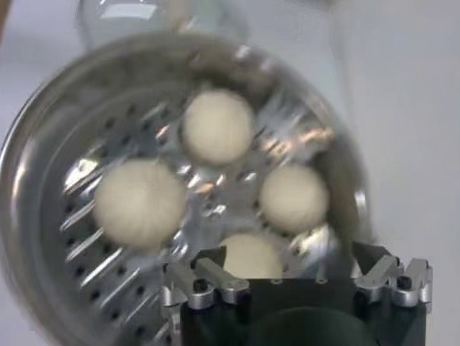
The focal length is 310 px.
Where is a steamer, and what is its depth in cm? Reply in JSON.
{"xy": [31, 169], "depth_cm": 22.9}
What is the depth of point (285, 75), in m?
0.323
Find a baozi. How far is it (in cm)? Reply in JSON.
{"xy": [217, 126], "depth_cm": 30.2}
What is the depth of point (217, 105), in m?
0.306
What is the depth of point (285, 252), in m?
0.330
